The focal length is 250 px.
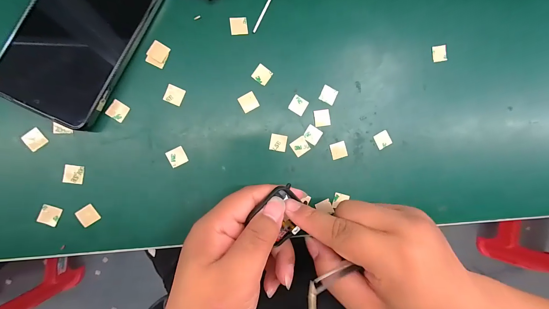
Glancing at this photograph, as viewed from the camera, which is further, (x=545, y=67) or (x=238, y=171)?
(x=545, y=67)

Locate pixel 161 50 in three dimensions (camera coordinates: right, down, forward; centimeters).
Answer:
(-9.9, -9.2, 22.1)

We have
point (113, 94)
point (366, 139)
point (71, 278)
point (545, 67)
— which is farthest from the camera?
point (71, 278)

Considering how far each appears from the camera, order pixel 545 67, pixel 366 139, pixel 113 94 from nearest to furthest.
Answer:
1. pixel 113 94
2. pixel 366 139
3. pixel 545 67

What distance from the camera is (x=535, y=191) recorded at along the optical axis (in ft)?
0.92

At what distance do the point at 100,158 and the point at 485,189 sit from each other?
38.2 cm

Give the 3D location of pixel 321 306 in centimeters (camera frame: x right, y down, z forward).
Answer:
(4.0, 12.8, 21.2)

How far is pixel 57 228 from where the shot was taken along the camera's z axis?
0.21 m

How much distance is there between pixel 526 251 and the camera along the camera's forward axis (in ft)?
2.99

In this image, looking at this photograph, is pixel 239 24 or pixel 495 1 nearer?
pixel 239 24

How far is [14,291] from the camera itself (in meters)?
0.85

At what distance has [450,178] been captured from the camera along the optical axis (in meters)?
0.26

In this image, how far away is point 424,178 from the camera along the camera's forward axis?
0.845 ft

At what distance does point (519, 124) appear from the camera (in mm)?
273

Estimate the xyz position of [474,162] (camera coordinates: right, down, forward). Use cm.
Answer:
(21.2, 0.8, 26.6)

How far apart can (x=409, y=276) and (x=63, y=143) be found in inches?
10.97

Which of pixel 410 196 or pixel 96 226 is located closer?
pixel 96 226

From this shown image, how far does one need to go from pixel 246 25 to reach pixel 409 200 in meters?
0.23

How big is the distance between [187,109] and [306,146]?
4.51 inches

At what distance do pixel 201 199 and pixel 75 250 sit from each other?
114 millimetres

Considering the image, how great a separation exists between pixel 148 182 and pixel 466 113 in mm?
326

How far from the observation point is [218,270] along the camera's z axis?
16.2cm

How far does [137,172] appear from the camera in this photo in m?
0.22
